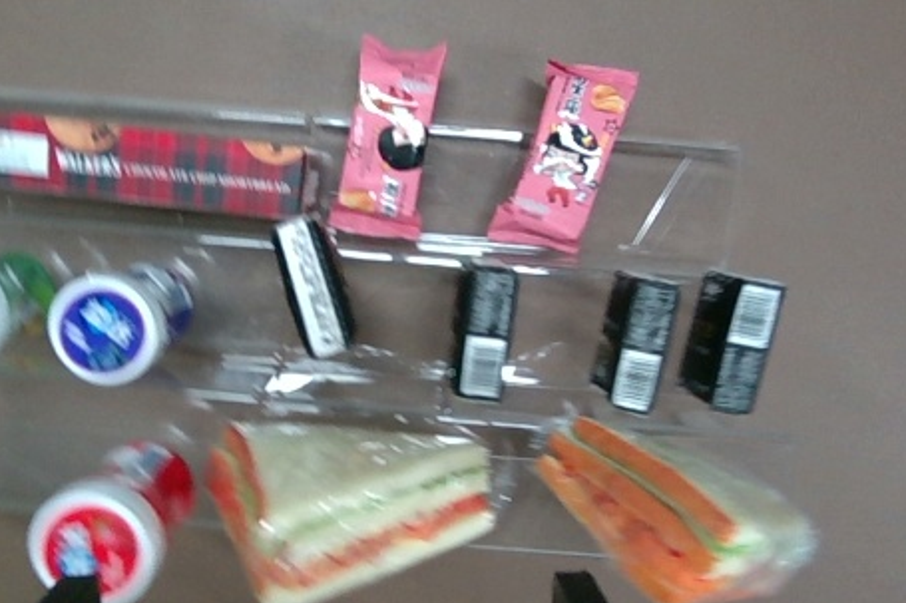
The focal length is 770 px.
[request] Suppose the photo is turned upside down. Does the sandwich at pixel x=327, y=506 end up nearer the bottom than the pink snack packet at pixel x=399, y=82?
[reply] no
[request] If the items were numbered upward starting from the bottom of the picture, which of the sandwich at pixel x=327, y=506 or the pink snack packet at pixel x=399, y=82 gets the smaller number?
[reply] the sandwich
